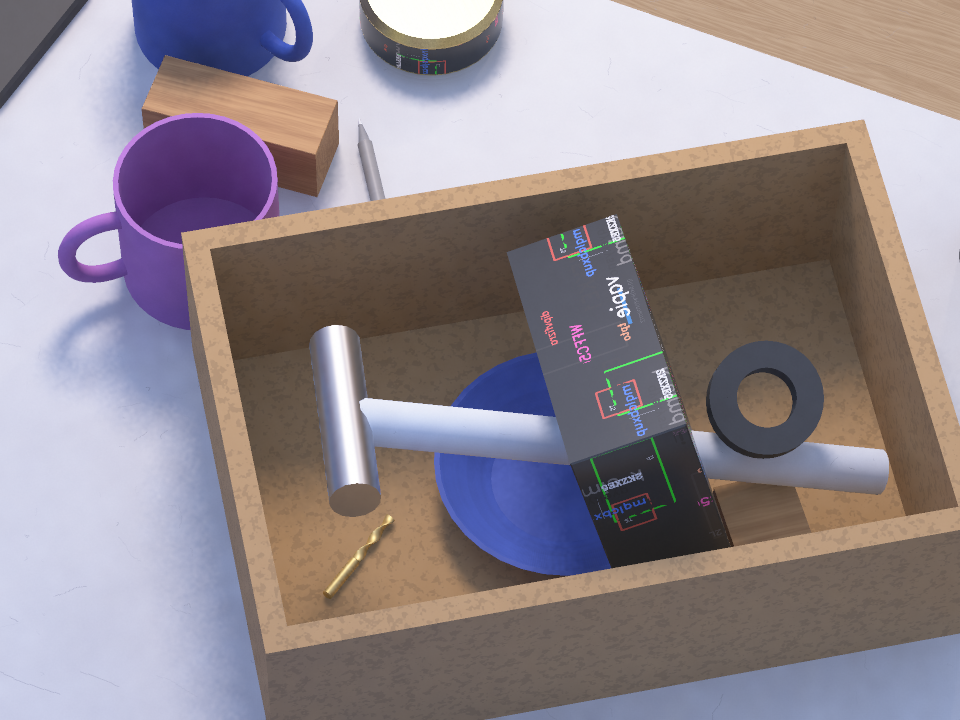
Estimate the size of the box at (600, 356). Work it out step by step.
Physical span ≈ 18.7 cm
Endpoints: (560, 234), (667, 557)
Apparent span = √((667 - 560)² + (557 - 234)²) = 340 px
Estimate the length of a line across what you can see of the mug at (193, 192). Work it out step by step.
Physical span ≈ 11.4 cm
Endpoints: (129, 289), (240, 124)
Apparent span = √((240 - 129)² + (289 - 124)²) = 199 px
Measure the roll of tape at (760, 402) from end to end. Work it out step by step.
Physical span ≈ 6.3 cm
Endpoints: (723, 441), (806, 357)
Apparent span = √((806 - 723)² + (441 - 357)²) = 118 px
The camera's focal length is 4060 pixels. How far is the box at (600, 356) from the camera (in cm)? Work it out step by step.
Distance = focal length × physical span / apparent span = 4060 × 18.7 / 340 = 223.3 cm
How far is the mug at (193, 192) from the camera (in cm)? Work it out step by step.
Distance = focal length × physical span / apparent span = 4060 × 11.4 / 199 = 232.6 cm
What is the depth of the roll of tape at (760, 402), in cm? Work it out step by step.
Distance = focal length × physical span / apparent span = 4060 × 6.3 / 118 = 216.8 cm
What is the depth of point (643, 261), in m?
2.281
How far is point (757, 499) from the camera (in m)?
2.188
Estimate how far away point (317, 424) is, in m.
2.259
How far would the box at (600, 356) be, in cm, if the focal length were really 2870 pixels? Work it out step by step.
Distance = focal length × physical span / apparent span = 2870 × 18.7 / 340 = 157.8 cm
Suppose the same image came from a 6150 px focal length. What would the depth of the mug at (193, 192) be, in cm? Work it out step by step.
Distance = focal length × physical span / apparent span = 6150 × 11.4 / 199 = 352.3 cm
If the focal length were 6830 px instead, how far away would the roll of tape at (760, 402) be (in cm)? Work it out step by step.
Distance = focal length × physical span / apparent span = 6830 × 6.3 / 118 = 364.7 cm
